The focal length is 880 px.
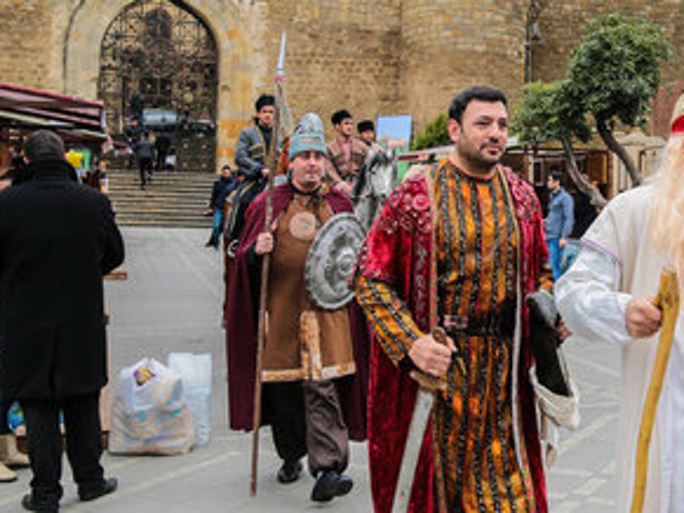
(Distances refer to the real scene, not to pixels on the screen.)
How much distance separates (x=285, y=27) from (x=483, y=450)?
23.1 m

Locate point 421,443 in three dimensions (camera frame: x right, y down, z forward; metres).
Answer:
(0.27, 0.62, 2.98)

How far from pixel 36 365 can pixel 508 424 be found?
2560 mm

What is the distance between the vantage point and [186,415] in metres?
5.75

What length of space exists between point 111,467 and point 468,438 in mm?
3068

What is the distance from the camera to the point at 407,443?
9.90ft

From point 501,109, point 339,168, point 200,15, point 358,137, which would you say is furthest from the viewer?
point 200,15

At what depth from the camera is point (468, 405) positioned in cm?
300

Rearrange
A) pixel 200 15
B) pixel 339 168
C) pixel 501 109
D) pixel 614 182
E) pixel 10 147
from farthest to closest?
pixel 200 15, pixel 614 182, pixel 10 147, pixel 339 168, pixel 501 109

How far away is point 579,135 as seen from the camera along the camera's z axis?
54.5ft

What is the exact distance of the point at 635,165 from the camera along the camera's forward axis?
1706cm

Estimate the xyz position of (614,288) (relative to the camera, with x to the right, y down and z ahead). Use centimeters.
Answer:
(79, 9, 250)

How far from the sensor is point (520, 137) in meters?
17.3

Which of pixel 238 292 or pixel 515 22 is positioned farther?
pixel 515 22

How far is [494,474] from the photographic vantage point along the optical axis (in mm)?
2987

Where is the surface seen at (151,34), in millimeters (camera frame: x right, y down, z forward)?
(-5731, -6775, 27334)

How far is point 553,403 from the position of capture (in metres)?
2.80

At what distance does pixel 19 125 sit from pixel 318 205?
6.48 m

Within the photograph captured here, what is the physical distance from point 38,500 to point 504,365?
8.93ft

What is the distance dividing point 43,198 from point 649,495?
11.0ft

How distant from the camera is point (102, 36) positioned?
79.3ft

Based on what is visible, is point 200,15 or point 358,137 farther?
point 200,15

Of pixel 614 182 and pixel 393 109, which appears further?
pixel 393 109
